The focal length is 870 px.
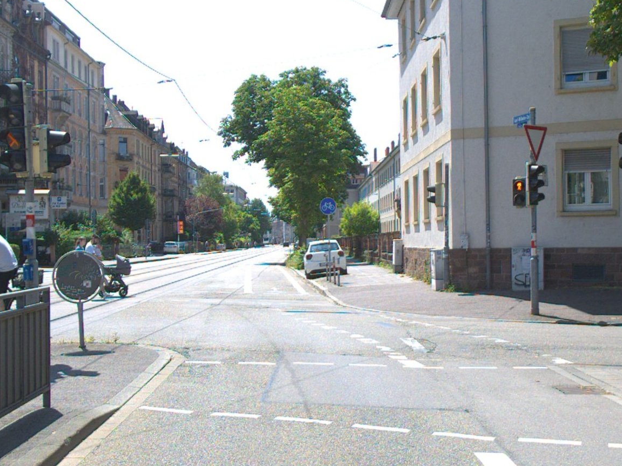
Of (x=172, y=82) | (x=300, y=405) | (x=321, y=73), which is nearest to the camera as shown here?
(x=300, y=405)

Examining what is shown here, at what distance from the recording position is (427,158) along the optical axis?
2796 cm

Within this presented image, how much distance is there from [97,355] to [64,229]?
60.3 metres

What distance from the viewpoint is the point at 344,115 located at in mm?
63207

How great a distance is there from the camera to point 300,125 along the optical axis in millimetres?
51355

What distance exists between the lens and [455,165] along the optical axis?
23333 millimetres

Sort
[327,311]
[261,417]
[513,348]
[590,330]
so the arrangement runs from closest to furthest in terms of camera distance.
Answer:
1. [261,417]
2. [513,348]
3. [590,330]
4. [327,311]

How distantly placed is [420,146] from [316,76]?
35802 mm

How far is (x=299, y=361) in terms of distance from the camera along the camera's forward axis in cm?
1116

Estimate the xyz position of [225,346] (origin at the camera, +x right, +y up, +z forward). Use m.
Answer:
(-1.23, -1.55, 12.49)

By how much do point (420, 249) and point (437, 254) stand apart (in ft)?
18.6

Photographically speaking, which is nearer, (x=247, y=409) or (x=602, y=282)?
(x=247, y=409)

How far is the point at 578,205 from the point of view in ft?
73.7

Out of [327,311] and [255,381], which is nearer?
[255,381]

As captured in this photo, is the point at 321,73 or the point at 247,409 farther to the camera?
the point at 321,73

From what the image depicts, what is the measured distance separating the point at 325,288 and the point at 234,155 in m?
38.3

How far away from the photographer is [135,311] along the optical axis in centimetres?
1876

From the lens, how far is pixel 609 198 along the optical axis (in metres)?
22.1

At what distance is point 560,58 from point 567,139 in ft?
6.61

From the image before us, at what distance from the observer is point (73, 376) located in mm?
9539

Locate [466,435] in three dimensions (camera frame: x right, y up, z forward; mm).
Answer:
(1260, -1568, 7064)

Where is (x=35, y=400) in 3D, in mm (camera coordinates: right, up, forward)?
(-2298, -1338, 7268)

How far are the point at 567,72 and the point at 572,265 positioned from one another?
15.5 ft
